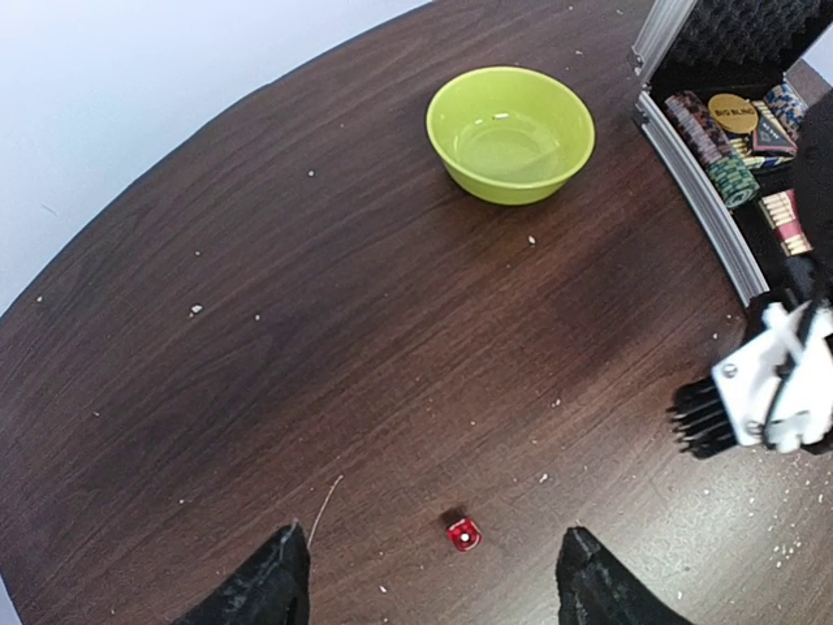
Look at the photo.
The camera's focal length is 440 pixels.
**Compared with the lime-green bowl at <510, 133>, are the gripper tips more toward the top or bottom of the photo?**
Bottom

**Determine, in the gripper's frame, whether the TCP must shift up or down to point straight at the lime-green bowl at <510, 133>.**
Up

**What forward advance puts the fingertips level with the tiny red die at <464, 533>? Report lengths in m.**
0.105m

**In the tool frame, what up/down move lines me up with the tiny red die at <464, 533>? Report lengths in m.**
0.124m down

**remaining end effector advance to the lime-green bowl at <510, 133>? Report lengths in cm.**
28.2cm

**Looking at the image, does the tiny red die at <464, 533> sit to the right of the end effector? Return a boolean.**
True

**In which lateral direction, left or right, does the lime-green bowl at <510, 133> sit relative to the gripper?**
Right

